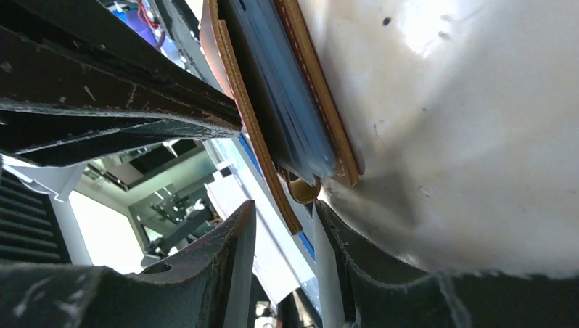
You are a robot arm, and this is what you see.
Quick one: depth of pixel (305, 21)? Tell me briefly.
Measured from the camera, pixel (305, 21) is 0.08 m away.

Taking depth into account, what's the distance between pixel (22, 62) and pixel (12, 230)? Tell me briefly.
Between pixel (22, 62) and pixel (12, 230), the distance is 4.27 m.

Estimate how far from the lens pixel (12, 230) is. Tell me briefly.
Judging by eye, pixel (12, 230) is 3.22 m from the camera.

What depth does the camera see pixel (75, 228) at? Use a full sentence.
In this image, the depth of pixel (75, 228) is roughly 3.94 m.

